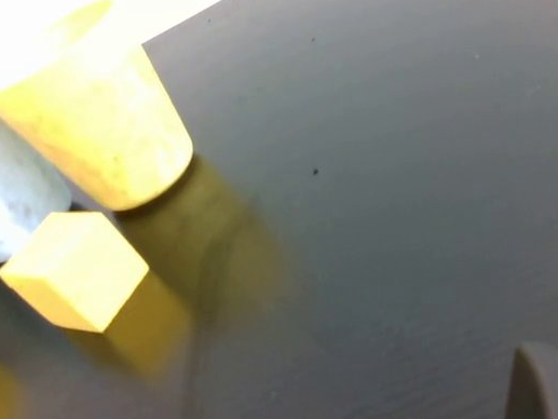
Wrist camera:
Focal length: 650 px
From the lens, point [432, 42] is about 28 centimeters away.
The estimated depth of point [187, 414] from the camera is 19 centimeters.
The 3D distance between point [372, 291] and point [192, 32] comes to 28 centimeters.
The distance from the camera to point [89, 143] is 26 centimeters.
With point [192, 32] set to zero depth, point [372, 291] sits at -23 centimeters.
